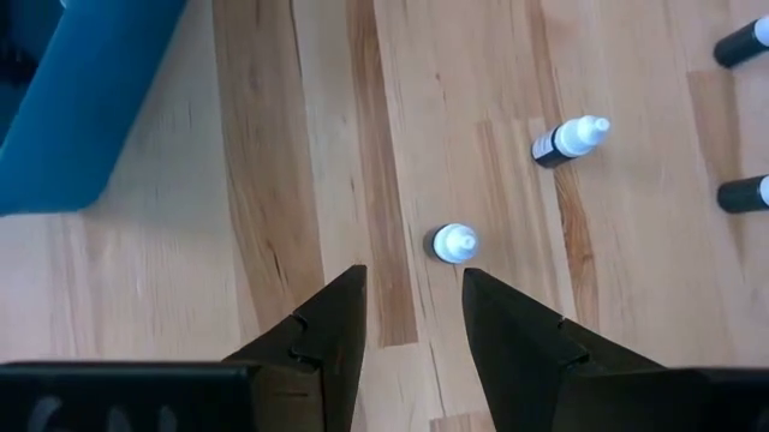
If the arm jogs its gripper a bit to the left in the camera image, does that move it toward or away from the white-capped bottle at (x=570, y=142)? -> Away from
Sorting the white cap at (x=454, y=240) and the white-capped bottle at (x=570, y=142) by pixel row counted from the top, largest first, which ends up first in the list: the white cap at (x=454, y=240) or the white-capped bottle at (x=570, y=142)? -> The white cap
Pushing the white cap at (x=454, y=240) over toward the white-capped bottle at (x=570, y=142): left or right, camera view? -> Right
Scanning the photo from top to bottom, do you reach the white cap at (x=454, y=240) before the white-capped bottle at (x=570, y=142)? -> No
